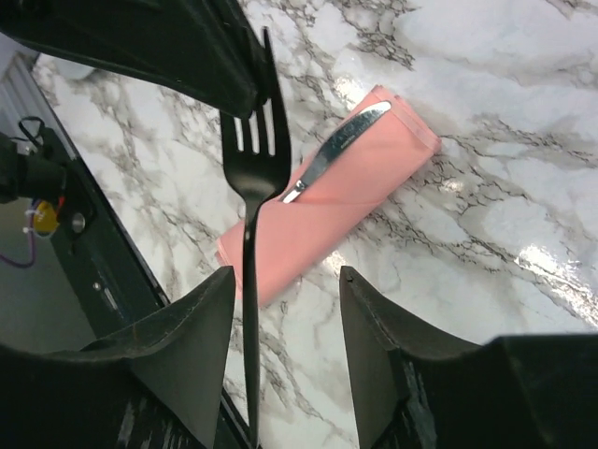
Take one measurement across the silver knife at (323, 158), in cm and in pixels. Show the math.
Physical size ~ 13.5 cm
Edge pixels: (280, 200), (382, 101)
Size in pixels = sqrt((382 - 280)**2 + (200 - 101)**2) = 142 px
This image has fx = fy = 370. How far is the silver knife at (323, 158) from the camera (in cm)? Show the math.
Distance from the camera = focal length * physical size / size in pixels = 370 * 13.5 / 142 = 35.2 cm
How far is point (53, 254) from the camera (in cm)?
57.1
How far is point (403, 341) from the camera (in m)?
0.074
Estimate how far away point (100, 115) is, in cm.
54.3
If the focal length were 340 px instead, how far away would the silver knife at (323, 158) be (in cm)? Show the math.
Distance from the camera = focal length * physical size / size in pixels = 340 * 13.5 / 142 = 32.3 cm
